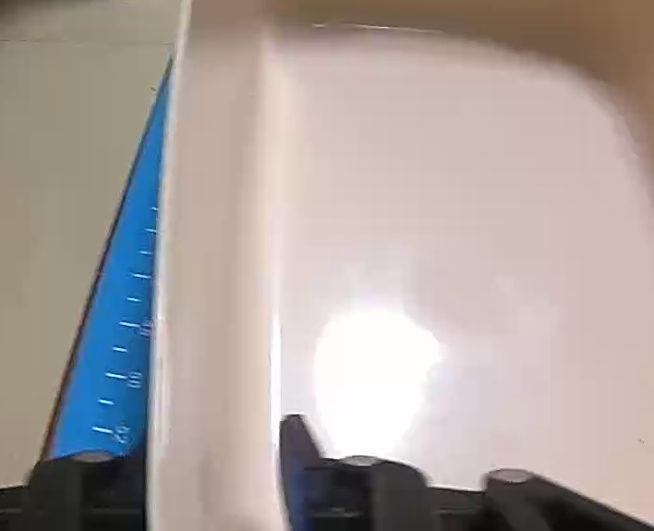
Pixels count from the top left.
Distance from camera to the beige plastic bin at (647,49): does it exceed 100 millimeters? Yes
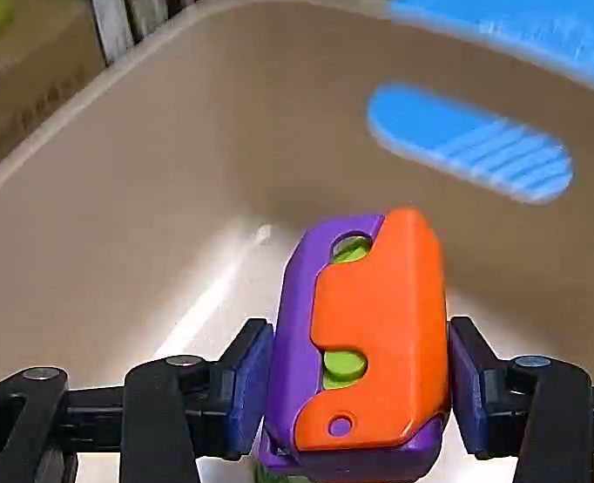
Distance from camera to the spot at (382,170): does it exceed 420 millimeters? No
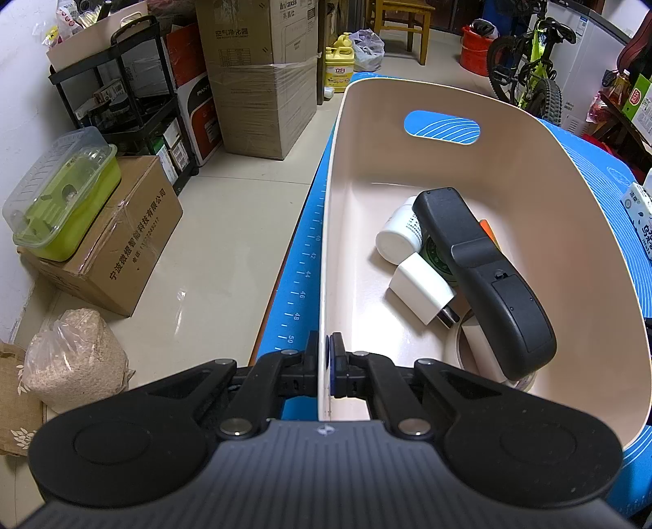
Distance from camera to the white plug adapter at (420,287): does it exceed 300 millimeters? No
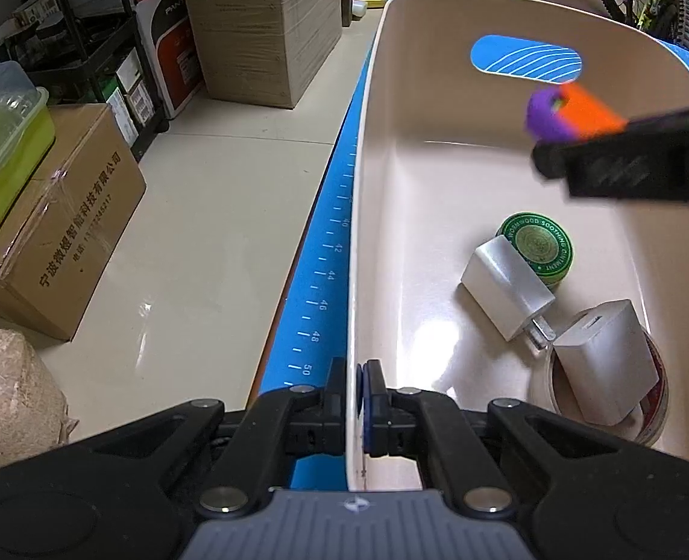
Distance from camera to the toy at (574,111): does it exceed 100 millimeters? Yes
